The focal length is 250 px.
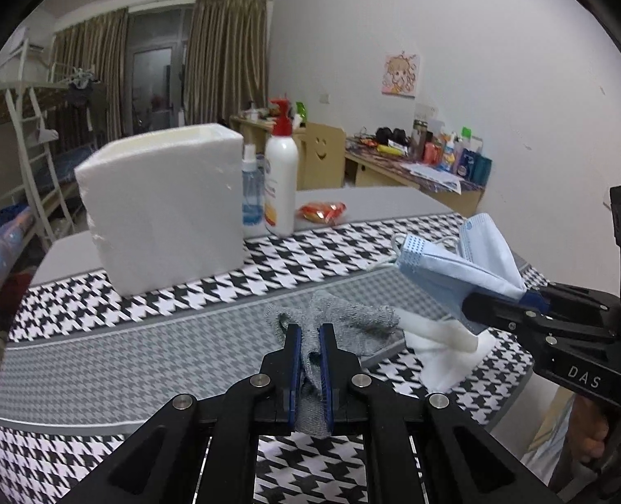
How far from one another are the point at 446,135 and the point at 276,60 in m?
2.79

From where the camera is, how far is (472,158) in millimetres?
973

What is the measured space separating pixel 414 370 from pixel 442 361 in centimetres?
3.3

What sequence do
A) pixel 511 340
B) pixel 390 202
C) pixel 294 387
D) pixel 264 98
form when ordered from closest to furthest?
pixel 294 387 < pixel 511 340 < pixel 390 202 < pixel 264 98

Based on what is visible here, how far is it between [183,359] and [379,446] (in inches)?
7.73

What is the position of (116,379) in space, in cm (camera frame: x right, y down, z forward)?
(-17.3, 11.0, 15.3)

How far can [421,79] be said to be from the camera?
1128 mm

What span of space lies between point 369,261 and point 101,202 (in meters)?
0.33

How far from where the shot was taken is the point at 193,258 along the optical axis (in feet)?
0.85

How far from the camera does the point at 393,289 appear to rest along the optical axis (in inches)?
11.70

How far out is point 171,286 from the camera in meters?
0.26

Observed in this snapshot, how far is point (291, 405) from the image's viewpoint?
0.07 metres

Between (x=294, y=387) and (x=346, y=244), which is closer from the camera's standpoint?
(x=294, y=387)

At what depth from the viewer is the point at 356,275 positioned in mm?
313

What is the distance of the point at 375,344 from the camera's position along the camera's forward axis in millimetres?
147

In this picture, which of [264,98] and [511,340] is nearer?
[511,340]

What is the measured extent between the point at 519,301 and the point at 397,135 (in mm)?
1372

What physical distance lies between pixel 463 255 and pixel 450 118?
4.299 feet

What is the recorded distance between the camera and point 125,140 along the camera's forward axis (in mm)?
264

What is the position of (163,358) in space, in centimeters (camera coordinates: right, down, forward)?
(-13.3, 9.4, 18.4)

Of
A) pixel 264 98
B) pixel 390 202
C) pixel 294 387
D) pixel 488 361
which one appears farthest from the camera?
pixel 264 98

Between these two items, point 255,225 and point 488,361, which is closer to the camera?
point 488,361

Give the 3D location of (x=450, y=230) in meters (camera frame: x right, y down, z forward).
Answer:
(0.294, -0.049, 0.470)
